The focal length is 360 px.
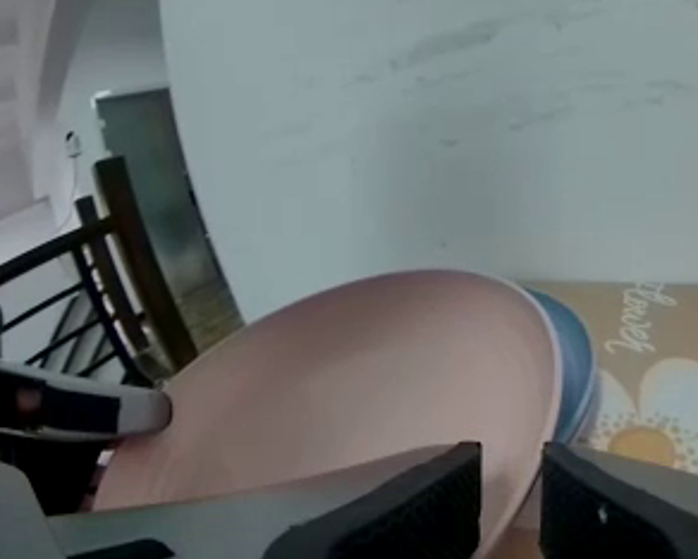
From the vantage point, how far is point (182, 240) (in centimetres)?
430.3

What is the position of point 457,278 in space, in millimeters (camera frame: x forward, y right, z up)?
(207, 63, 1)

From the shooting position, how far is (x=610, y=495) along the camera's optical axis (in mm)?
58

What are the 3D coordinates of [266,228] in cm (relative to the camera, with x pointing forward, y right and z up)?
(74.3, -16.1, 9.7)

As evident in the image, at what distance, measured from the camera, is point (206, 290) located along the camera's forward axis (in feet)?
14.332

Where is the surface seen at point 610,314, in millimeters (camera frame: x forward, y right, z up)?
(267, 231, -34)

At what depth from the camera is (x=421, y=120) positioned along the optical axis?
412 mm

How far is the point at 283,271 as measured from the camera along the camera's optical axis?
76.1cm

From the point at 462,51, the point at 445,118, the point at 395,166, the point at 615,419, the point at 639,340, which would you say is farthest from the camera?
the point at 395,166

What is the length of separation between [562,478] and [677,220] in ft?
1.057

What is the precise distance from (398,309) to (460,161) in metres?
0.246

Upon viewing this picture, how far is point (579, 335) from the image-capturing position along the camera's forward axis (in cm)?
19.7

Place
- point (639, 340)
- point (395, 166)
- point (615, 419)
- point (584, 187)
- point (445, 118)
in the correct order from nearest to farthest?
1. point (615, 419)
2. point (639, 340)
3. point (584, 187)
4. point (445, 118)
5. point (395, 166)

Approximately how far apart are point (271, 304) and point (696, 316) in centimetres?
79.4

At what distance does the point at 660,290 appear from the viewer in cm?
26.3

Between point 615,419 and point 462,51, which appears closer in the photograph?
point 615,419

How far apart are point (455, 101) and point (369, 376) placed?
316 mm

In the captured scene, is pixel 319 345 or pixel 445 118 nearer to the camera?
pixel 319 345

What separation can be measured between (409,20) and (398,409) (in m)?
0.413

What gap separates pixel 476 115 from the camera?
1.179ft

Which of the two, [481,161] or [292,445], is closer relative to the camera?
[292,445]

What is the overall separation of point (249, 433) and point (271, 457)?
22 mm

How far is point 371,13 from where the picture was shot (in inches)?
15.87
